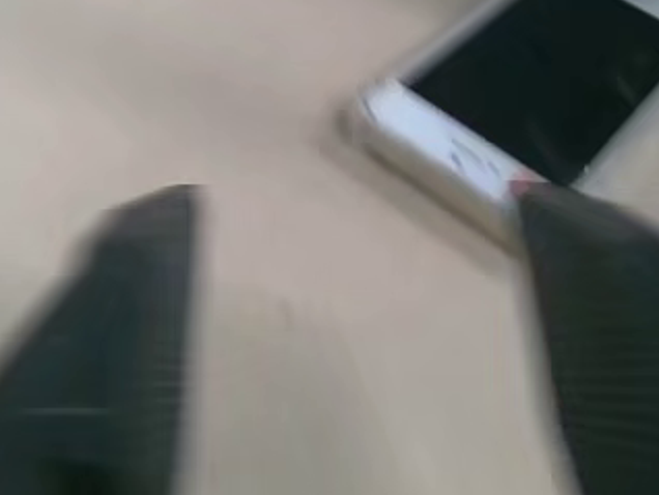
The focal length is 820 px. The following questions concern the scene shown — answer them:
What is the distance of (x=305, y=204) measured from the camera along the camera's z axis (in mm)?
178

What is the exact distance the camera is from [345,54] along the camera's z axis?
0.215 meters

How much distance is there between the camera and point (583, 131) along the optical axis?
0.684 feet

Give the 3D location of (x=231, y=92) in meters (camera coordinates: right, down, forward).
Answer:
(-0.024, -0.038, 0.196)

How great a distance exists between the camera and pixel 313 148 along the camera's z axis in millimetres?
191

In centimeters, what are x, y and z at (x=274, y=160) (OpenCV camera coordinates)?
(-1.3, -2.0, 18.6)

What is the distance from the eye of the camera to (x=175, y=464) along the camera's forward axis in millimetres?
78

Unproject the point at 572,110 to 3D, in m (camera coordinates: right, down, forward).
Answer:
(0.063, -0.036, 0.212)

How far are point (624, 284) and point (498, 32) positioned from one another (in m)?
0.164

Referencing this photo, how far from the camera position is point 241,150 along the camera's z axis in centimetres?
18.5

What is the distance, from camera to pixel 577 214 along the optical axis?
8.9 cm

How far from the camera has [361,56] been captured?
0.707ft

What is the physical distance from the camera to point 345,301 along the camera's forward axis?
161 millimetres
